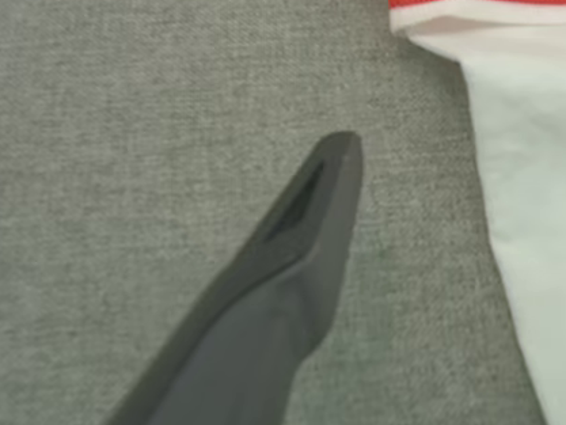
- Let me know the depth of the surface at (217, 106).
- The depth is 14.2 centimeters.
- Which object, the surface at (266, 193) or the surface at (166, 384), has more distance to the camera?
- The surface at (266, 193), by depth.
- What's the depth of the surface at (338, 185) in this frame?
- The depth is 9.6 centimeters.
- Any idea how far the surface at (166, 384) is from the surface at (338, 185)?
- Looks like 3.5 centimeters.
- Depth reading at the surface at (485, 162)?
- Depth: 12.3 centimeters.
